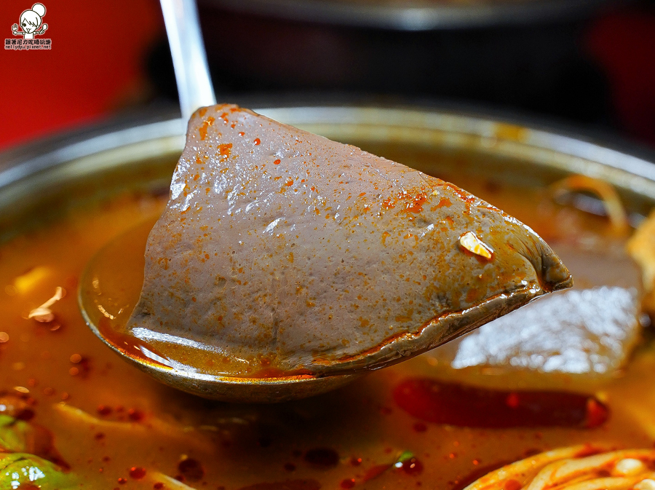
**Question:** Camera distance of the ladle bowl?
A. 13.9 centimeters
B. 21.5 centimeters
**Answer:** B. 21.5 centimeters

